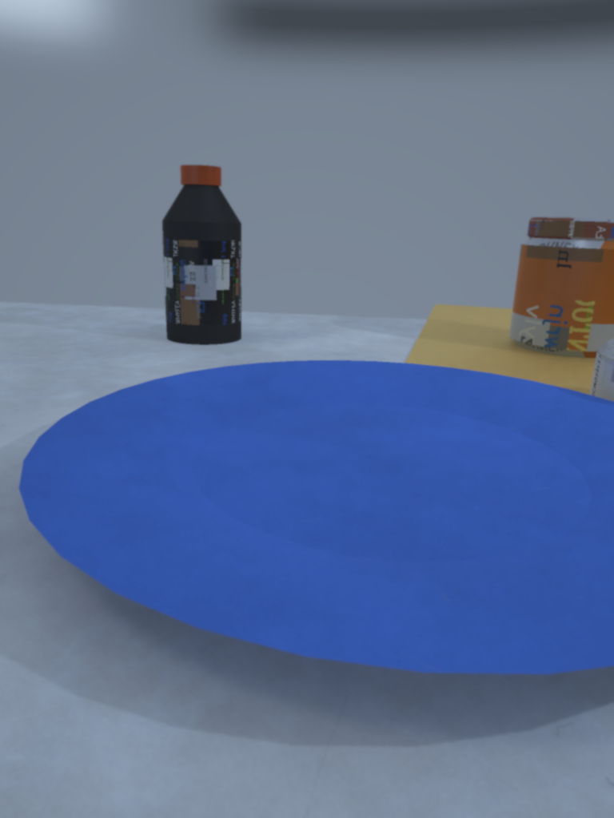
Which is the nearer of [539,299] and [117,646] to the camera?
[117,646]

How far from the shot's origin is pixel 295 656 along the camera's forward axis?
0.133 m

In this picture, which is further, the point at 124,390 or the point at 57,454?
the point at 124,390

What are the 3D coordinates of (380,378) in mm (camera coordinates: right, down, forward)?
(40, -17, 325)

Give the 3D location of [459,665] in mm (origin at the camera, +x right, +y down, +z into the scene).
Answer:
(28, 47, 110)

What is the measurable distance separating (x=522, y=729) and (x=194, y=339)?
0.378 m

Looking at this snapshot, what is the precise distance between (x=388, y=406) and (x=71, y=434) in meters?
0.150

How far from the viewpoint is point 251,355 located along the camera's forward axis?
1.398 feet

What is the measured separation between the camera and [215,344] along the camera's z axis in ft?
1.499

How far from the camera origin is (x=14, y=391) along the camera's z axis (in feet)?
1.055

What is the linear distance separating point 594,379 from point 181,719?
0.273 m

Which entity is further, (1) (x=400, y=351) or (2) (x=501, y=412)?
(1) (x=400, y=351)

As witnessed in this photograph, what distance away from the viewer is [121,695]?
0.397 feet

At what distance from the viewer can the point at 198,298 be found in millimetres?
444

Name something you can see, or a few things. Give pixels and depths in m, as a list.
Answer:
- plate (348,511): 0.189 m

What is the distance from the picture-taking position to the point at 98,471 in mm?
194

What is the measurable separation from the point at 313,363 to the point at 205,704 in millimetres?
239

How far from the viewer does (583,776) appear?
0.106m
